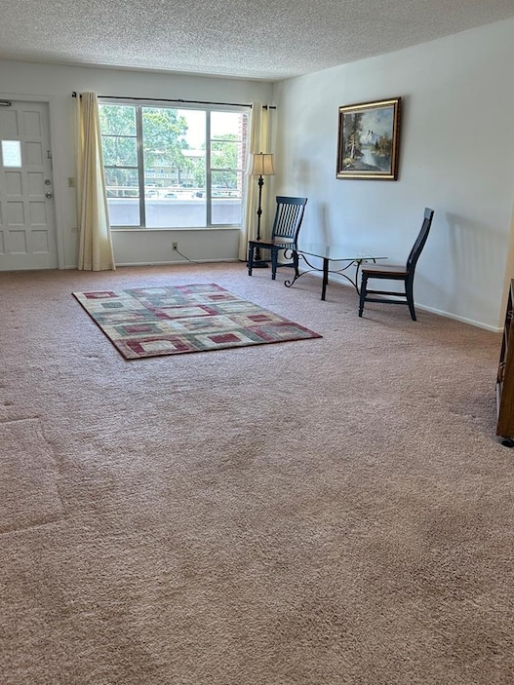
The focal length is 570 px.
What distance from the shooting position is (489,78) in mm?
4514

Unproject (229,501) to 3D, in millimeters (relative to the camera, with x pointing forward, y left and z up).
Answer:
(2287, 109, -630)

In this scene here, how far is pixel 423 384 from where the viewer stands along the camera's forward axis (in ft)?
11.7

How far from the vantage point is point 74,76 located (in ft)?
21.6

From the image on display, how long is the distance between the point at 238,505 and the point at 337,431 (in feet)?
2.70

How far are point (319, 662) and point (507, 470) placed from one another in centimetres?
143

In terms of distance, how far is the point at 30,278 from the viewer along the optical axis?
6501 millimetres

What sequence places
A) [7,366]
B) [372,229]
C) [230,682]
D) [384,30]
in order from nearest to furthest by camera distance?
1. [230,682]
2. [7,366]
3. [384,30]
4. [372,229]

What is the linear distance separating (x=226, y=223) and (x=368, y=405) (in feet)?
17.4

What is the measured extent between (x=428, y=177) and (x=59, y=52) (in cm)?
397

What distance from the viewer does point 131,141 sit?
7.14 m

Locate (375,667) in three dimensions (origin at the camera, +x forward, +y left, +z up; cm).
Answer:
(157, -31, -87)

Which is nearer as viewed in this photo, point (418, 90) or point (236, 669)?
point (236, 669)

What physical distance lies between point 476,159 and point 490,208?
44cm

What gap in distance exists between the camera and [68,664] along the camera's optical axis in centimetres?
153

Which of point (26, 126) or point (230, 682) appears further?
point (26, 126)

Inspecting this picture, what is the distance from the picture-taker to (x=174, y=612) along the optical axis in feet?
5.64

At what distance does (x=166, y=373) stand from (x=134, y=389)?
0.31 metres

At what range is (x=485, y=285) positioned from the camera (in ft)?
15.8

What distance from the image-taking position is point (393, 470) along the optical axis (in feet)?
8.38

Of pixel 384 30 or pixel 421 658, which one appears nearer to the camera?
pixel 421 658

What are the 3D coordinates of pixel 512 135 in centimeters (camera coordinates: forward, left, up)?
(438, -199, 161)

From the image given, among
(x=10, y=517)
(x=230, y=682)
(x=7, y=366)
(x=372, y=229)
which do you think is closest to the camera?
(x=230, y=682)
